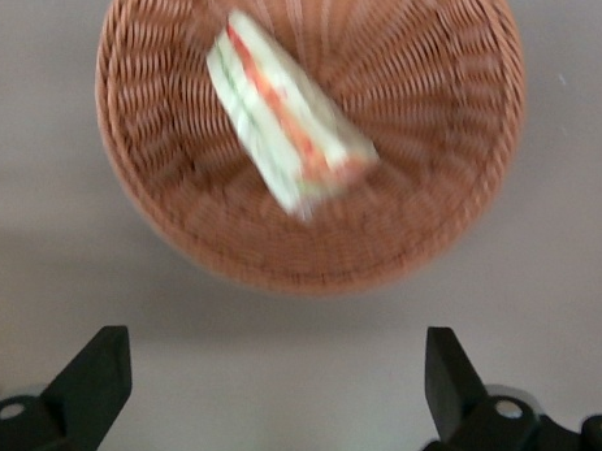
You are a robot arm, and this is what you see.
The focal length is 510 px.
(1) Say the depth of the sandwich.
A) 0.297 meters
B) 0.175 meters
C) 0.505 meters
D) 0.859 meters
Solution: A
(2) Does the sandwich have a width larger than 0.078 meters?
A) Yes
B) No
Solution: B
